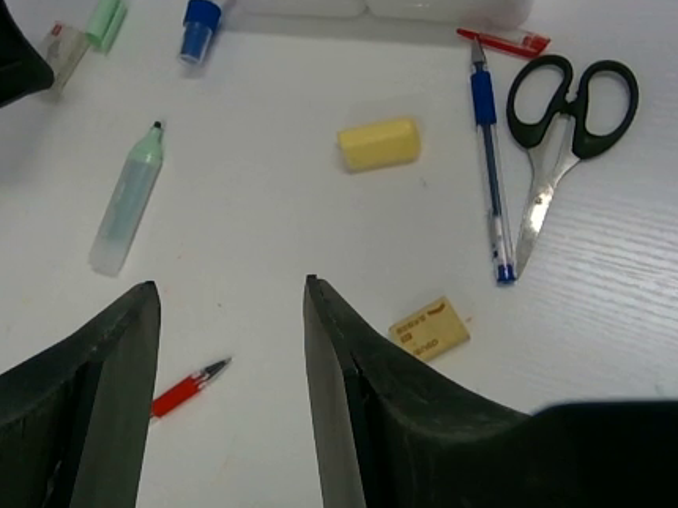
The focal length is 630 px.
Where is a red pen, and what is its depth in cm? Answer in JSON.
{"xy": [202, 379], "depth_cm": 34.6}
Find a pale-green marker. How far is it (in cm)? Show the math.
Position in the image: (142, 169)
Opposite edges: (101, 272), (160, 122)
Size in the image = sqrt((160 - 101)^2 + (272 - 122)^2) = 161 px
Physical size: about 10.5 cm
Distance = focal length * physical size / size in the image = 630 * 10.5 / 161 = 41.1 cm
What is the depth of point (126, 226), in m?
0.396
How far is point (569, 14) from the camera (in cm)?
32.5
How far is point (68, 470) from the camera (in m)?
0.074
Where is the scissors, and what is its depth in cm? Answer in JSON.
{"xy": [584, 145], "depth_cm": 29.9}
